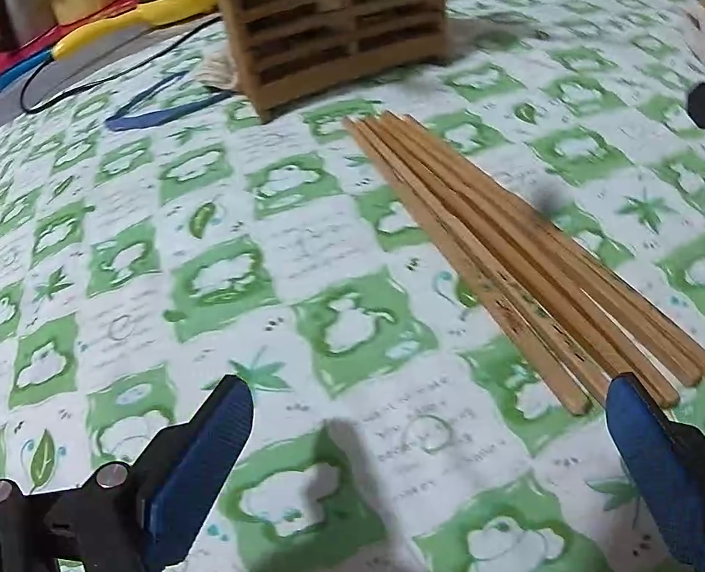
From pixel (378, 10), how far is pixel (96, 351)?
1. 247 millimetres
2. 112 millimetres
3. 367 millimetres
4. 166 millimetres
1
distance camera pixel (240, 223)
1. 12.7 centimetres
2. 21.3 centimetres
2
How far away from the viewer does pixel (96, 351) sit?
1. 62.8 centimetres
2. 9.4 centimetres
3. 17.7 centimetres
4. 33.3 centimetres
3
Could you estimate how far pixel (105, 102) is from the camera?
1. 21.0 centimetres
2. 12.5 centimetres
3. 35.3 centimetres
3
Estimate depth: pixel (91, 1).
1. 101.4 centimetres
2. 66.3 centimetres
2
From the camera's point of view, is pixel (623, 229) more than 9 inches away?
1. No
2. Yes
1
